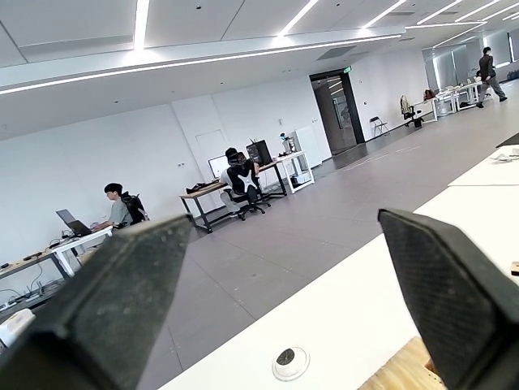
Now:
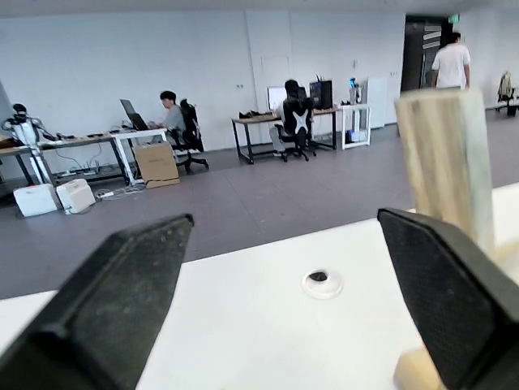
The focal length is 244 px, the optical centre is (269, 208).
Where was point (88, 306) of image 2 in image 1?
on the gripper
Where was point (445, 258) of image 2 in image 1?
on the gripper
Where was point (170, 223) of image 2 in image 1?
on the gripper
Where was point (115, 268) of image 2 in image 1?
on the gripper
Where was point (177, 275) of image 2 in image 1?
on the gripper
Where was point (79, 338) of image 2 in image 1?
on the gripper
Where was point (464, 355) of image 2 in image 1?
on the gripper
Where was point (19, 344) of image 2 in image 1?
on the gripper
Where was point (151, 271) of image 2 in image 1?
on the gripper
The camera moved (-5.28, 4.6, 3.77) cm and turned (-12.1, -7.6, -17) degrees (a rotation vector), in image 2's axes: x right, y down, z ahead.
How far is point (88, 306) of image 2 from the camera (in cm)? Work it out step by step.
Same point in image 1: it moves with the camera, so can't triangulate
Depth ≈ 5.0 cm
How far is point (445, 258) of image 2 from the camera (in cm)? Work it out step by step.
Same point in image 1: it moves with the camera, so can't triangulate
Depth ≈ 6.1 cm
